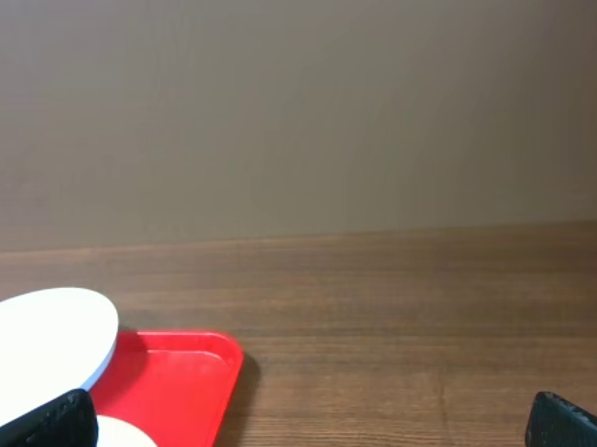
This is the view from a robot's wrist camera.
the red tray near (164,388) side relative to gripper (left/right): Left.
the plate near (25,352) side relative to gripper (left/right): Left.
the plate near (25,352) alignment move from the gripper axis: 27.0 cm to the left; 19.2 cm down.
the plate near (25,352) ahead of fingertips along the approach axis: 26.5 cm.
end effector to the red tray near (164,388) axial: 21.8 cm.
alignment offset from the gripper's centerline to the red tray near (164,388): 12.4 cm to the left; 19.0 cm down.
